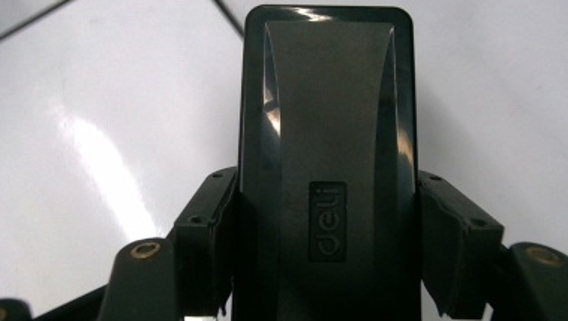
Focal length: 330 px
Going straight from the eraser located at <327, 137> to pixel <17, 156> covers 15.4 cm.
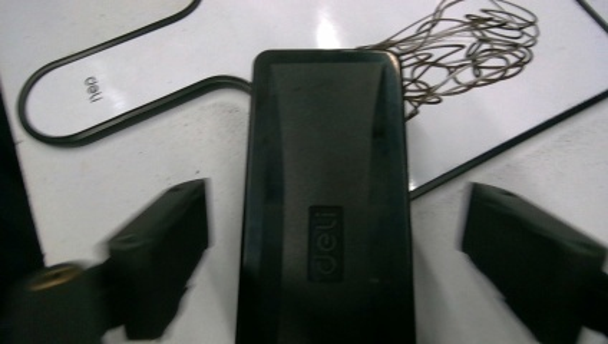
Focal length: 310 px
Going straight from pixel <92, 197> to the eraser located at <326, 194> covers 9.9 cm.
